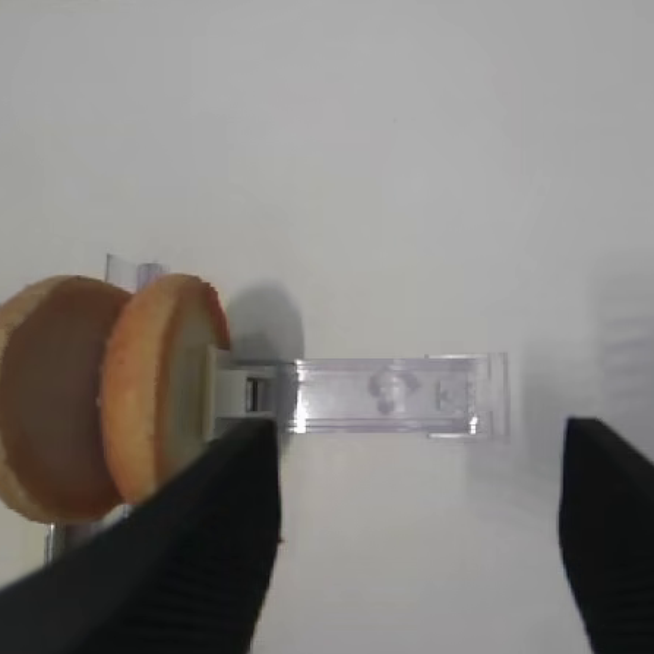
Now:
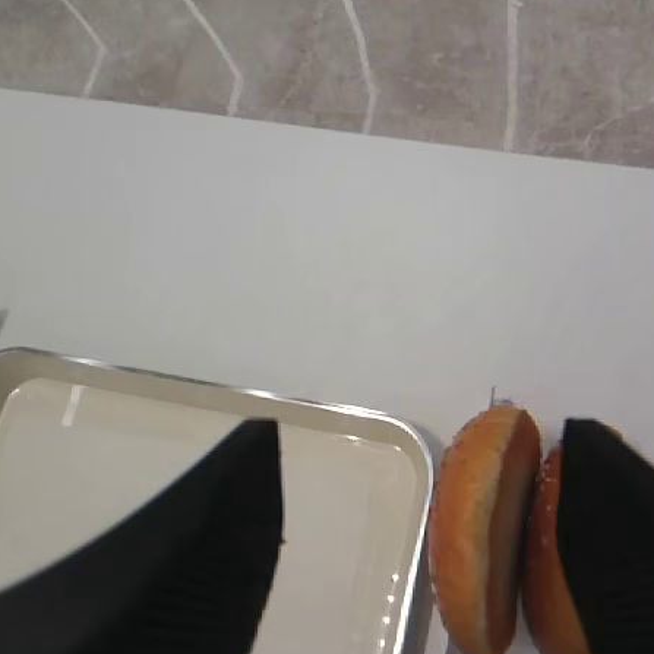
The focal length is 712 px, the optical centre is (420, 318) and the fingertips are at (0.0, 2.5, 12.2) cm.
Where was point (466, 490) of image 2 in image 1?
out of view
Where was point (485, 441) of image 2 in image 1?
[0, 320]
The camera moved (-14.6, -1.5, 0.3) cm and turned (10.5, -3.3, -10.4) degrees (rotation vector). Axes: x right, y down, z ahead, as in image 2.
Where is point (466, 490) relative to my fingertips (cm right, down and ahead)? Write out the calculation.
In image 1: out of view, so can't triangulate
Depth ≈ 23.8 cm
Right of the camera = (x - centre x) · depth / focal length = (466 - 420) · 23.8 / 712 = 1.5 cm
Down from the camera = (y - centre y) · depth / focal length = (490 - 318) · 23.8 / 712 = 5.7 cm
Offset = (right, down, depth) - fingertips = (1.5, 5.7, 23.8) - (0.0, 2.5, 12.2) = (1.5, 3.2, 11.6) cm
Would closing now pinch that exact spot? no
